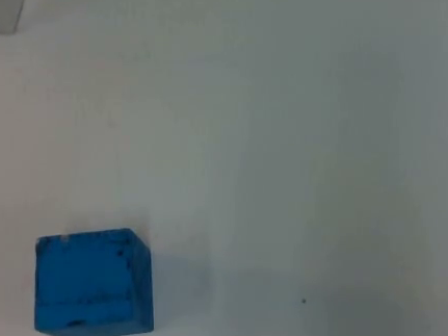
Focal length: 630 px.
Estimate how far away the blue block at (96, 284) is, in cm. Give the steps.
True span ≈ 6.4 cm
Edges: (35, 287), (151, 282)
Apparent span = √((151 - 35)² + (287 - 282)²) = 116 px
Depth = focal length × true span / apparent span = 630 × 6.4 / 116 = 34.8 cm
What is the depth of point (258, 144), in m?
0.409
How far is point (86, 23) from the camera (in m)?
0.436
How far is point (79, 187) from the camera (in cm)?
39.8
